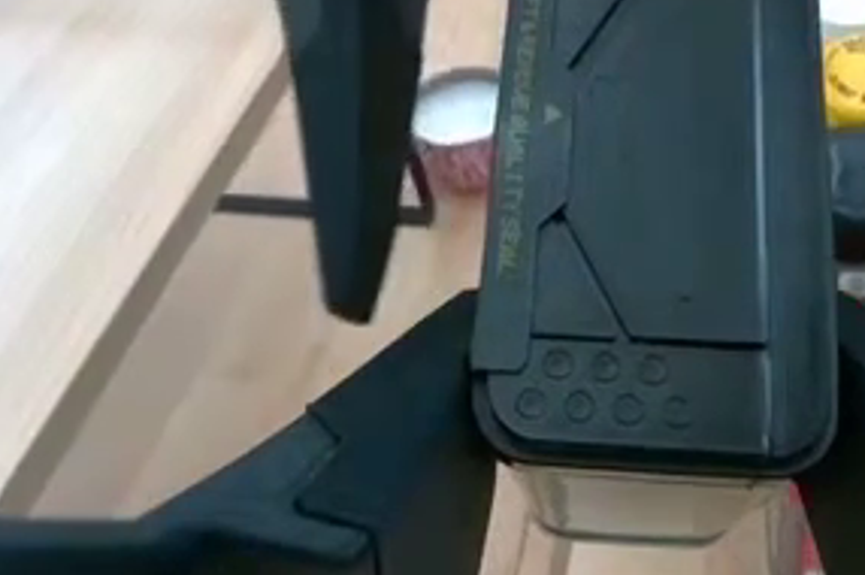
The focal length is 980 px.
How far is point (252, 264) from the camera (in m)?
0.463
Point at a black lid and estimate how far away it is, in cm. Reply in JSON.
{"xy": [645, 158], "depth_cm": 8.8}
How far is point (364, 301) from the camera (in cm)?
13.5
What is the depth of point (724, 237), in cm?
8.5
